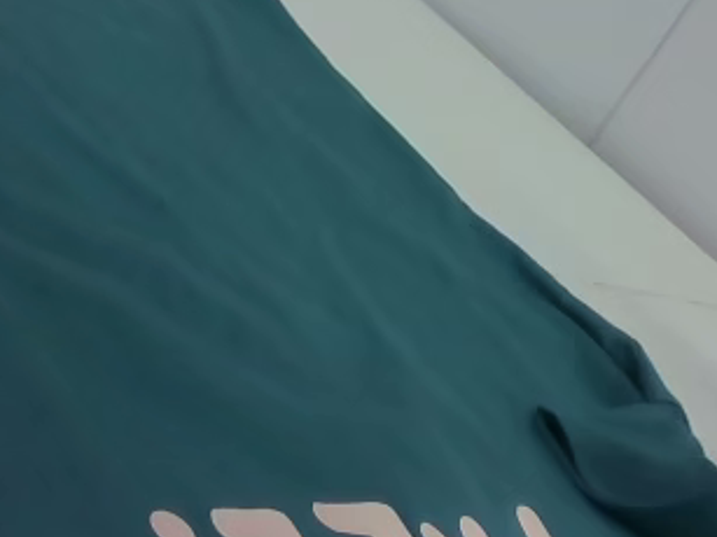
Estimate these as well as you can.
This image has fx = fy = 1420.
Check which of the spot at (713, 129) and the spot at (101, 40) is farther from the camera.
Answer:
the spot at (713, 129)
For this image, determine the depth of the spot at (94, 155). Answer in centimetres.
Answer:
approx. 50.5 centimeters
Please compute the straight-line distance between the spot at (571, 250) and the spot at (101, 40). Answer in centimetres.
Answer:
approx. 28.8 centimeters
Which of these two is further from the camera: the spot at (571, 250), the spot at (454, 302)?
Answer:
the spot at (571, 250)
Please determine how far apart the spot at (94, 155) and the spot at (592, 124) are. Answer in centimetres.
Answer:
approx. 57.4 centimeters
Distance from the spot at (454, 302) to the spot at (662, 134) (centimetres)?
Answer:
approx. 43.8 centimeters
What distance is the spot at (662, 134) from the camera at (centimetres)?
Answer:
approx. 97.8 centimeters
Tell me the distance between the camera and the spot at (592, 124). Answer in centimetres.
Answer:
approx. 101.3 centimeters
